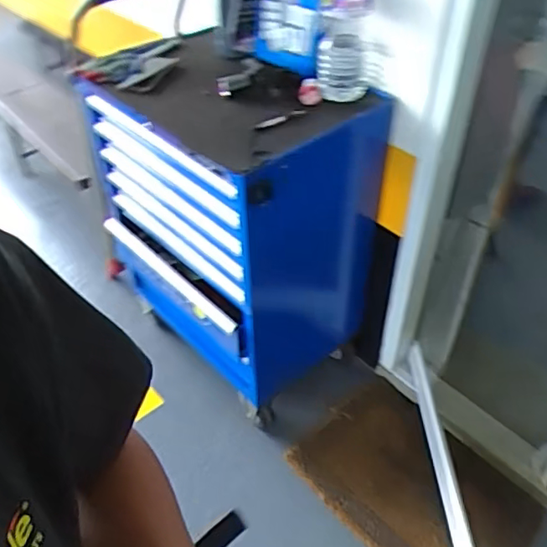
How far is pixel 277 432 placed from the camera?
1810 millimetres

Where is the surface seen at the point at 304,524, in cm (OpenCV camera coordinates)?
(8.8, 71.6, 159.5)

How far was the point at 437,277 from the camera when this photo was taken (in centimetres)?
196.2

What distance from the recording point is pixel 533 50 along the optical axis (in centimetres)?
202.3

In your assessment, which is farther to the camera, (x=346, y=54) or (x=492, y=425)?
(x=492, y=425)

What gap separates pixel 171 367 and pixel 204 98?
3.091 feet

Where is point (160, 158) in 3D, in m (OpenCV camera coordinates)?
(-0.287, -0.292, 1.421)

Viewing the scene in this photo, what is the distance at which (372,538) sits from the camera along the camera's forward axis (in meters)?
1.551

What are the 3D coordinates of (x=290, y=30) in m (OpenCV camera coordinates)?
(0.043, -0.619, 1.423)

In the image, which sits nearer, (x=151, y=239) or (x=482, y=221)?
(x=151, y=239)

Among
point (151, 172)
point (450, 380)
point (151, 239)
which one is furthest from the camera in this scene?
point (450, 380)

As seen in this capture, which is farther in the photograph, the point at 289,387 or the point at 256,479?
the point at 289,387

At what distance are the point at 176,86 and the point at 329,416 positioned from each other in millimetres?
1128

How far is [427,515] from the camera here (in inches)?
61.14

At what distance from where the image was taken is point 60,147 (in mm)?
2259

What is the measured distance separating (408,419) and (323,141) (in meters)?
0.913

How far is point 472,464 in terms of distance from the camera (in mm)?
1769

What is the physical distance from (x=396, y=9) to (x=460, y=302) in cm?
86.5

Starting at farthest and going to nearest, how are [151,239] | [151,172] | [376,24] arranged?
1. [151,239]
2. [151,172]
3. [376,24]

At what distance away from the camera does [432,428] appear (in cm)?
186.1

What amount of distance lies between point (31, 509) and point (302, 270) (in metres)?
1.710

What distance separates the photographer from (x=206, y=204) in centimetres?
134.2

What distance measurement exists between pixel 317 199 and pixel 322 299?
1.344 feet
